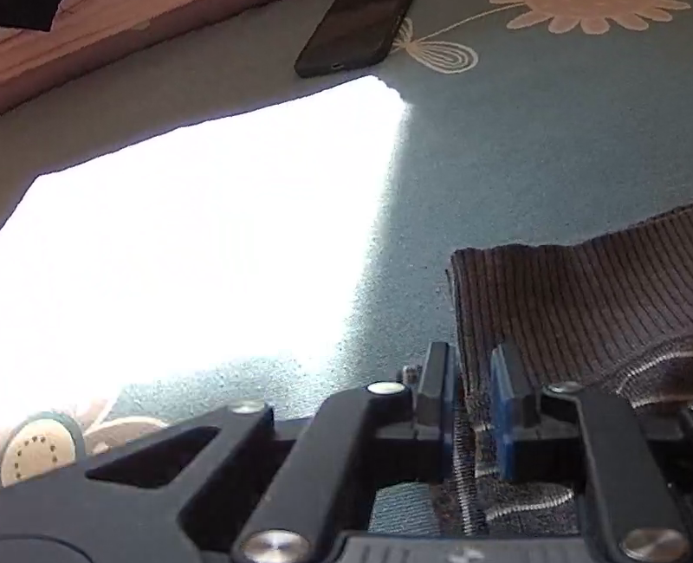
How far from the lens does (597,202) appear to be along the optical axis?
0.915 feet

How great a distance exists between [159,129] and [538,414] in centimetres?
44.0

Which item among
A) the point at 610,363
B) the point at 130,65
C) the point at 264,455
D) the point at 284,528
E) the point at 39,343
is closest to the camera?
the point at 284,528

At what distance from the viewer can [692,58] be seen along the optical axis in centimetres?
33.0

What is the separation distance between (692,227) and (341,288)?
15.7 centimetres

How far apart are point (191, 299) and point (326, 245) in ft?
0.25

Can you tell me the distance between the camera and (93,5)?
0.59m

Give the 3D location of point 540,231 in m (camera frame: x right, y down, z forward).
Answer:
(0.087, -0.022, 0.280)

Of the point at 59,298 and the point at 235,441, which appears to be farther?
the point at 59,298

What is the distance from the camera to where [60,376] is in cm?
32.6

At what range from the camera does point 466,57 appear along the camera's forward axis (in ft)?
1.33

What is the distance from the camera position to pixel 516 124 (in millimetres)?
339

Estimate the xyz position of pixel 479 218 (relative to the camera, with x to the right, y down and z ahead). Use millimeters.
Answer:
(62, -29, 298)

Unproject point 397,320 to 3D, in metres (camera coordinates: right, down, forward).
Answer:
(0.021, 0.016, 0.275)

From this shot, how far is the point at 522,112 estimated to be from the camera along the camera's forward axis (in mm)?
345

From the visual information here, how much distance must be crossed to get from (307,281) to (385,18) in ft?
0.91

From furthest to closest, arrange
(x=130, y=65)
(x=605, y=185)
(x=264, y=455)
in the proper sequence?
(x=130, y=65)
(x=605, y=185)
(x=264, y=455)

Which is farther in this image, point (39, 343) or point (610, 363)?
point (39, 343)

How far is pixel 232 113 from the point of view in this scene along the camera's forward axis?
461 millimetres

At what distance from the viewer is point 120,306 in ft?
1.14

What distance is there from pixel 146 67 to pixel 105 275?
1.013 ft

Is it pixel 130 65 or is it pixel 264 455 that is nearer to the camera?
pixel 264 455

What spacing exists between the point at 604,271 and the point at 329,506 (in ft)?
0.59
